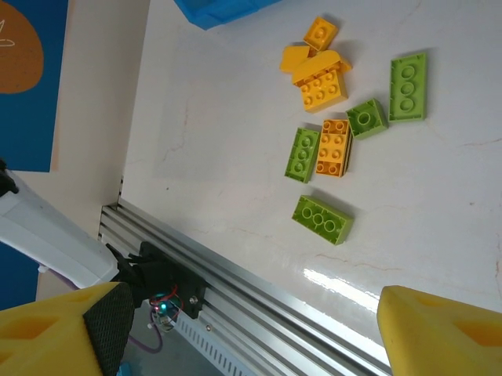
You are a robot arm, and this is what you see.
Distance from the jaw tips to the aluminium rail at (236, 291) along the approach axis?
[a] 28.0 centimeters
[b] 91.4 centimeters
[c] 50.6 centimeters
[a] 28.0 centimeters
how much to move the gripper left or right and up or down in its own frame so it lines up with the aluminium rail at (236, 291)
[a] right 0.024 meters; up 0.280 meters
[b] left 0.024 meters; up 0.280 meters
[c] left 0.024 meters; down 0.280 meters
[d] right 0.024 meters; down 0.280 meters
[c] left 0.024 meters; down 0.280 meters
